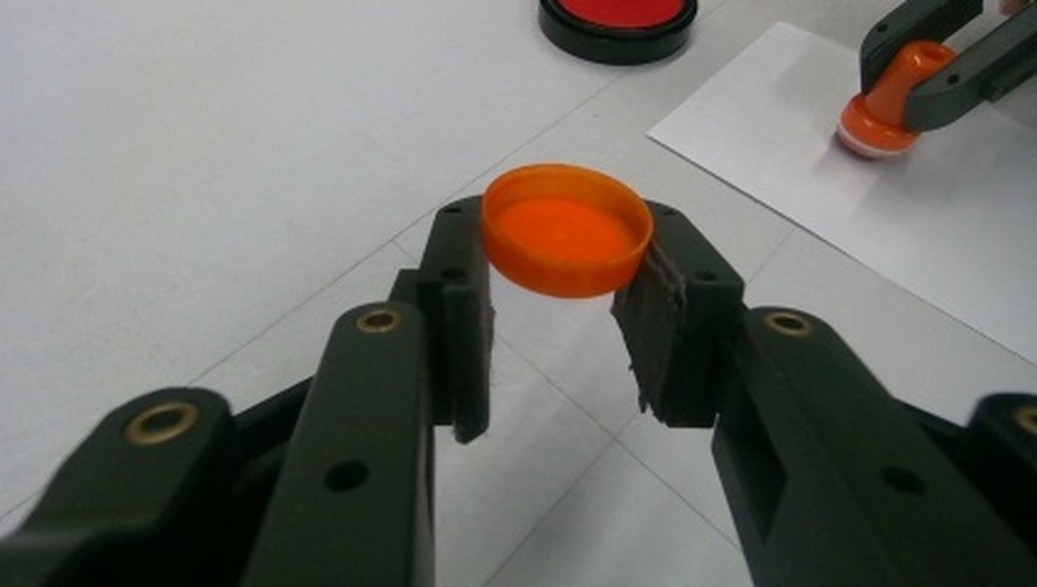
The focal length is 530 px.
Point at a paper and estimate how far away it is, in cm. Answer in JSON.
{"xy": [928, 214], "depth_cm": 18.2}
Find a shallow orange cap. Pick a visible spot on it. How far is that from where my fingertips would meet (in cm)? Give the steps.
Where the fingertips would meet: pixel (542, 270), depth ≈ 10.8 cm
Shallow orange cap: pixel (566, 228), depth ≈ 9.0 cm
Ahead = object depth - fingertip depth = 9.0 - 10.8 = -1.8 cm
Right of the fingertips ≈ 0.3 cm
Down from the fingertips ≈ -0.6 cm
Distance = sqrt(ahead^2 + right^2 + down^2) = sqrt((-1.8)^2 + 0.3^2 + (-0.6)^2) = 1.9 cm
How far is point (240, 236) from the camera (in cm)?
17.1
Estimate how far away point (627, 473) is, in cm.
13.4
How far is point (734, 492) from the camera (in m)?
0.075
